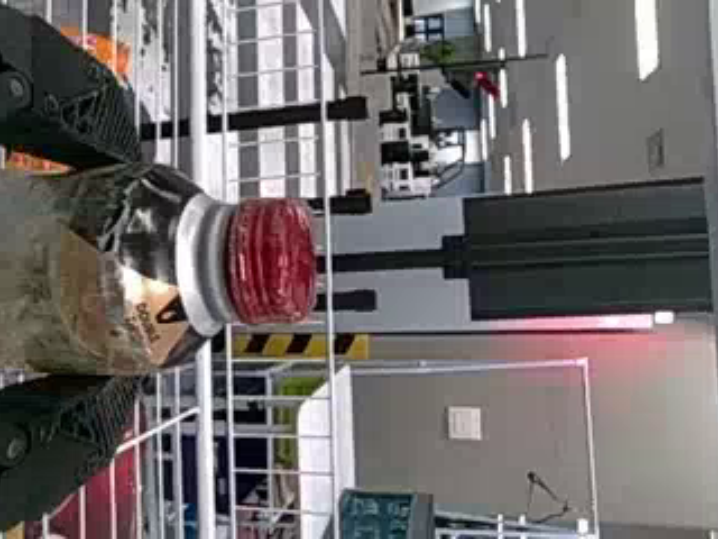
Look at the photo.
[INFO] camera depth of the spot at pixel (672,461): 1.82 m.
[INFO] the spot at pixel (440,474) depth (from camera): 1.94 m.
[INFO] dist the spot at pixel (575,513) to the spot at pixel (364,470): 0.78 m.
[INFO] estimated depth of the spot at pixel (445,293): 1.99 m.
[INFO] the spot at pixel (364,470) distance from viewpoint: 2.00 m.
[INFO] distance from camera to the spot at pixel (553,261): 1.23 m.
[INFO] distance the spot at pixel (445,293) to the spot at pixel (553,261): 0.78 m.
